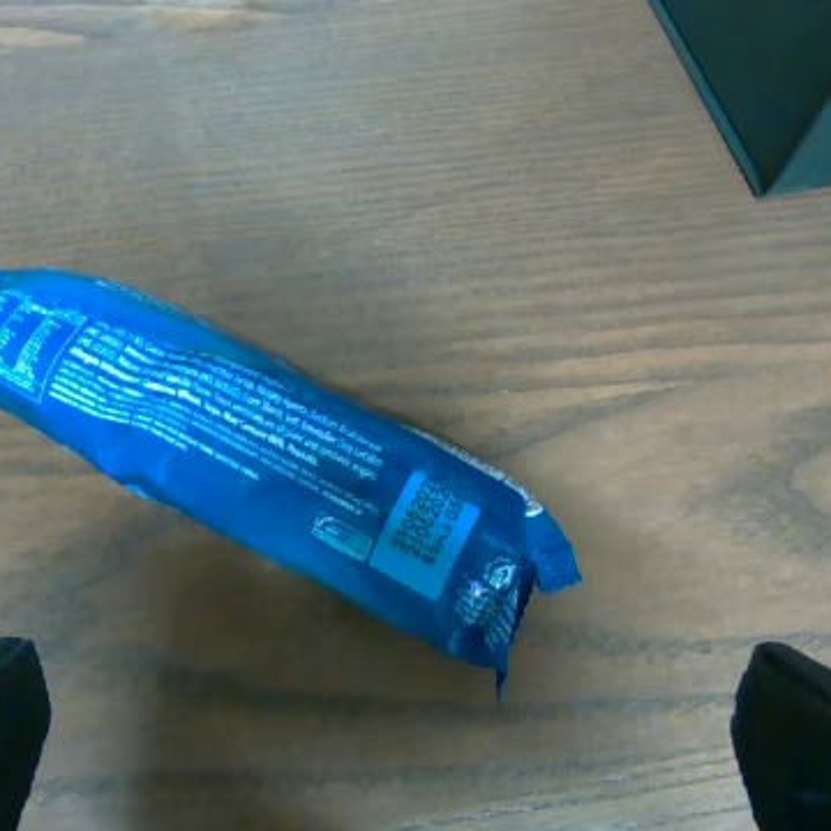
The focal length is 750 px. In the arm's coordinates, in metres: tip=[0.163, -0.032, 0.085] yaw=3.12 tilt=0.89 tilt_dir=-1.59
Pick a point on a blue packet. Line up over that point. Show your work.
Blue packet: pixel (365, 504)
Going straight down, the gripper lands at: (378, 723)
Offset right in the picture: about -0.003 m
Offset up in the picture: about 0.043 m
Picture right, in the arm's axes = (cos(yaw), sin(yaw)) = (cos(3.12), sin(3.12)) = (-1.000, 0.022)
Picture up, in the arm's axes = (-sin(yaw), cos(yaw)) = (-0.022, -1.000)
Move = offset right * picture right + offset up * picture up = -0.003 * (-1.000, 0.022) + 0.043 * (-0.022, -1.000) = (0.002, -0.043) m
Target = tip + move = (0.163, -0.032) + (0.002, -0.043) = (0.165, -0.075) m
Distance to move = sqrt(0.002^2 + (-0.043)^2) = 0.043 m
Lined up before moving (within 0.02 m)? 0.043 >= 0.02, so no
